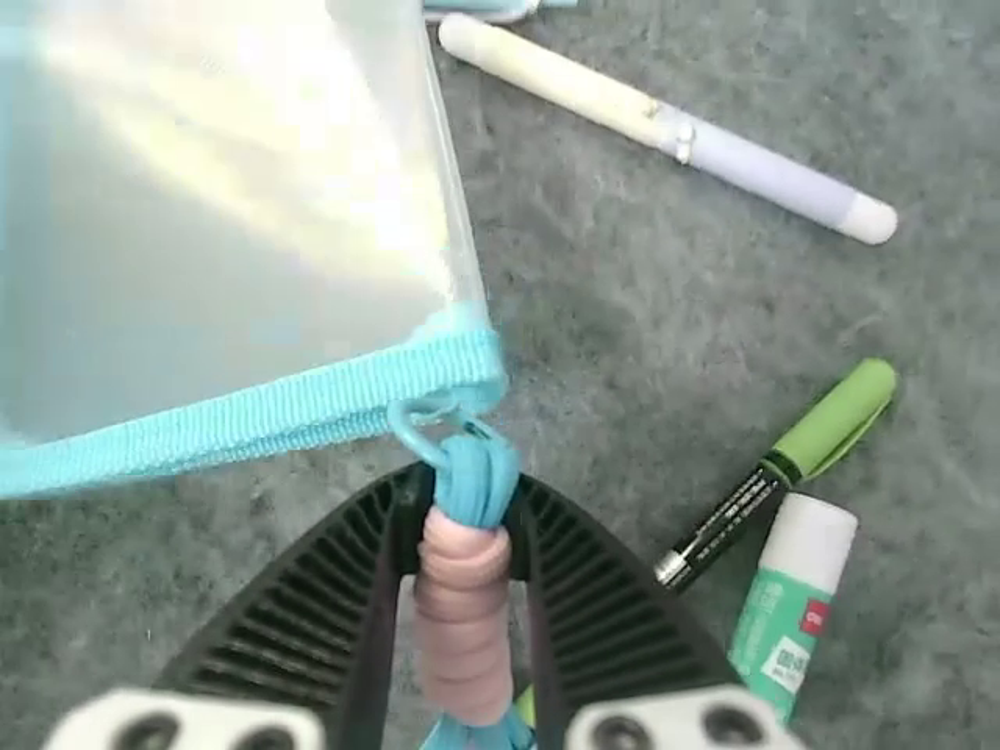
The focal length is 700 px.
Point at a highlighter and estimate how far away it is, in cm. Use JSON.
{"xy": [657, 127], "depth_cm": 21.4}
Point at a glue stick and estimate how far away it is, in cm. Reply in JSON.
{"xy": [789, 600], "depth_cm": 18.4}
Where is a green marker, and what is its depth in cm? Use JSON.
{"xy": [782, 471], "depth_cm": 19.9}
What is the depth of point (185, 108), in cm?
21.1
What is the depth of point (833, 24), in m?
0.227
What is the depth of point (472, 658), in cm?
12.0
